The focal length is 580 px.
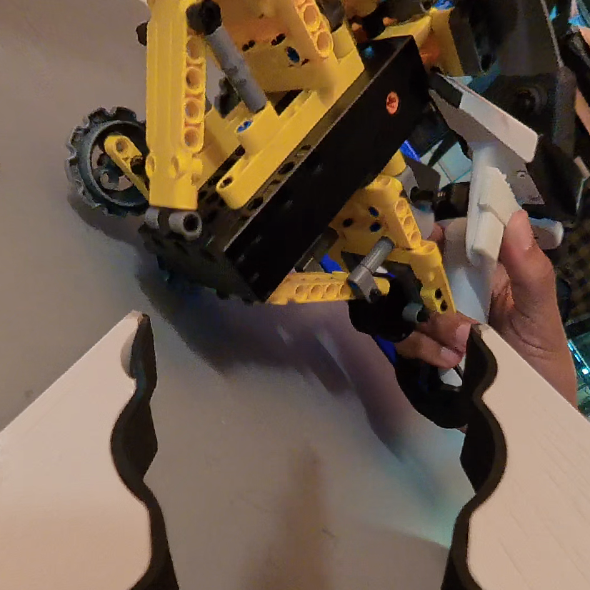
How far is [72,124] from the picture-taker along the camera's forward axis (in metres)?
0.284

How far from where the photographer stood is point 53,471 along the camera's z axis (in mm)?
86

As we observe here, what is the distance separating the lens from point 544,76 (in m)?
0.334

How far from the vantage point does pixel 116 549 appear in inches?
2.82

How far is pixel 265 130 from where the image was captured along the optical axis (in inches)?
7.39

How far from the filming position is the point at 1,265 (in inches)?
7.33

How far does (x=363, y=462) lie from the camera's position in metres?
0.314

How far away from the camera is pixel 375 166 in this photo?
0.208 m

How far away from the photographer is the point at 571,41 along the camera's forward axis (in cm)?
149.9

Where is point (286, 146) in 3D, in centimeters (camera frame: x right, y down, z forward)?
(-0.2, -4.5, 19.3)
